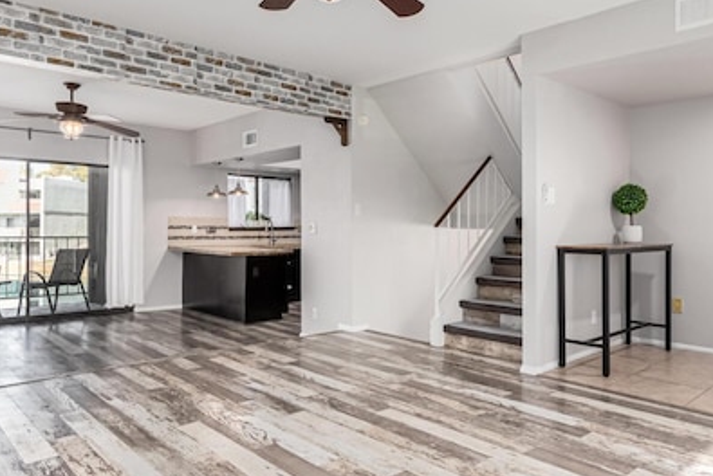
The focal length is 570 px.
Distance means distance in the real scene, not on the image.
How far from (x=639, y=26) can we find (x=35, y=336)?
21.2 feet

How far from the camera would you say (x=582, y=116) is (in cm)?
456

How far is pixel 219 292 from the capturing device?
750cm

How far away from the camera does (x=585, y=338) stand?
15.3 feet

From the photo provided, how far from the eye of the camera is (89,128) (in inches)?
301

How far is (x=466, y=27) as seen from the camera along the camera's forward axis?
159 inches

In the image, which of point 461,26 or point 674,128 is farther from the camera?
point 674,128

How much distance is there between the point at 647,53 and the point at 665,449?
2.39 metres

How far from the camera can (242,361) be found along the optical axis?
498cm

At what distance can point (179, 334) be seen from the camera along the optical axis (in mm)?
6337

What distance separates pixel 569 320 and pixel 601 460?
1878mm

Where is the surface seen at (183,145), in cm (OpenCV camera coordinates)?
(-252, -138, 848)

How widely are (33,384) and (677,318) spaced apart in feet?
17.4

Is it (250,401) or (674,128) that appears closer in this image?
(250,401)

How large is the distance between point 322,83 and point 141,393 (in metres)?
3.24

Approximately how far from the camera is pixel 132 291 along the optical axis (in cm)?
788

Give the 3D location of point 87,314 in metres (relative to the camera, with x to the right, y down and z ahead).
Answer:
(-3.43, 0.97, 7.64)

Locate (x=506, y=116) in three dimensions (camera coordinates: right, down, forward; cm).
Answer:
(155, -126, 567)

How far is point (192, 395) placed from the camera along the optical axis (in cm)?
401

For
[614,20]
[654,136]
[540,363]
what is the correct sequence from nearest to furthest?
[614,20] < [540,363] < [654,136]

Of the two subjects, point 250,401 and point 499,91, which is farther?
point 499,91

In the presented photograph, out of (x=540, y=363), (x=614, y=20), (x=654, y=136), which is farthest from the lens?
(x=654, y=136)

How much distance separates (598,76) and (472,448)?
2.86m
